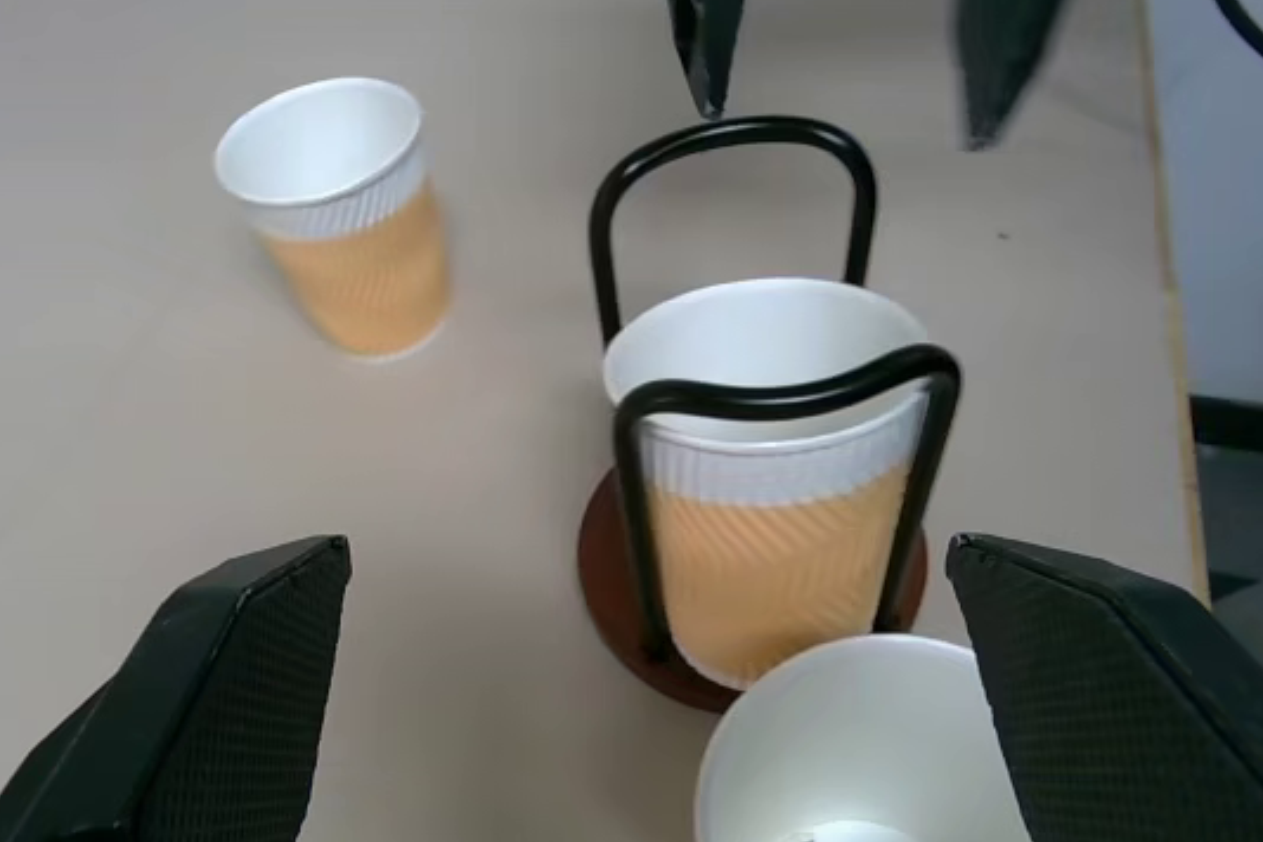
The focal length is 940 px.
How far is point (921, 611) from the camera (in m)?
0.27
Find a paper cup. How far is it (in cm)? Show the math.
Position in the image: (325, 171)
Edges: (286, 92), (438, 324)
Size in the image = sqrt((438 - 286)^2 + (324 - 92)^2) = 277 px
Physical size: about 9.8 cm
Distance = focal length * physical size / size in the image = 940 * 9.8 / 277 = 33.3 cm
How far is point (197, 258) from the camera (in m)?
0.42
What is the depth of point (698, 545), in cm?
20.5
